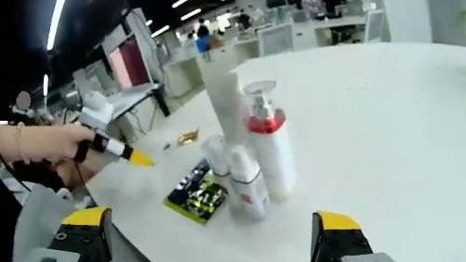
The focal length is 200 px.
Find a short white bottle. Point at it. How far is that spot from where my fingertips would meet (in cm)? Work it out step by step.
Where the fingertips would meet: pixel (221, 201), depth ≈ 12.8 cm
Short white bottle: pixel (247, 183), depth ≈ 20.7 cm
Ahead = object depth - fingertip depth = 20.7 - 12.8 = 7.9 cm
Right of the fingertips ≈ 3.6 cm
Down from the fingertips ≈ 1.3 cm
Straight-line distance = sqrt(ahead^2 + right^2 + down^2) = sqrt(7.9^2 + 3.6^2 + 1.3^2) = 8.8 cm
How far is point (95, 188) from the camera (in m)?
0.493
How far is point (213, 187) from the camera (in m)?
0.333
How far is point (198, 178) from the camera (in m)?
0.369
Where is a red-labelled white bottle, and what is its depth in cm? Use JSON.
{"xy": [266, 120], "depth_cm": 20.8}
